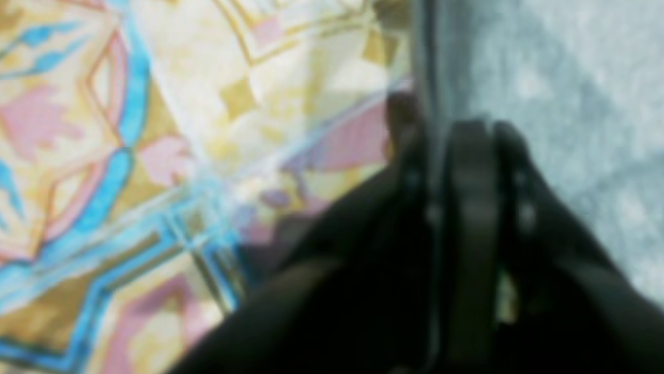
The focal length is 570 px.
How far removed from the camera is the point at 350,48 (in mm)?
134

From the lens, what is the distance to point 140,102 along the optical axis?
141mm

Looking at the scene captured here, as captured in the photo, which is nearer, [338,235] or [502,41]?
[338,235]

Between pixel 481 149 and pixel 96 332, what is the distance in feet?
0.30

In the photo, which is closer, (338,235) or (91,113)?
(338,235)

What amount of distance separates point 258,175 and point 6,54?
0.06 meters

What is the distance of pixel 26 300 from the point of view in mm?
140

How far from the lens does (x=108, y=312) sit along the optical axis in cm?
13.7

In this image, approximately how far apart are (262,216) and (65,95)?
52 millimetres

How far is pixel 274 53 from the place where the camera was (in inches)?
5.38

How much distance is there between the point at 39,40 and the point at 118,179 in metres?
0.04

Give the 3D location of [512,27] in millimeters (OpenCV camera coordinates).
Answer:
(40, -35, 121)

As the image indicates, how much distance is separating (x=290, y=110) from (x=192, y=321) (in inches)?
2.01

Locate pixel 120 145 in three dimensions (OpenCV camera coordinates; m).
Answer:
(-0.045, -0.009, 0.140)

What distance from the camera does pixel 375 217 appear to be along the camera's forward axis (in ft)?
0.31

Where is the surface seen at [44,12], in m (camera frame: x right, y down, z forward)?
(-0.063, -0.040, 0.147)

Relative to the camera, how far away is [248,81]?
0.14 meters

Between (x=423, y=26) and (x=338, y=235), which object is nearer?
(x=338, y=235)

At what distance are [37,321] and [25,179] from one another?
0.03 metres

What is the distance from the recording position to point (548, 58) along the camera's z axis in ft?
0.39

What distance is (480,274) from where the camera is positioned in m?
0.10
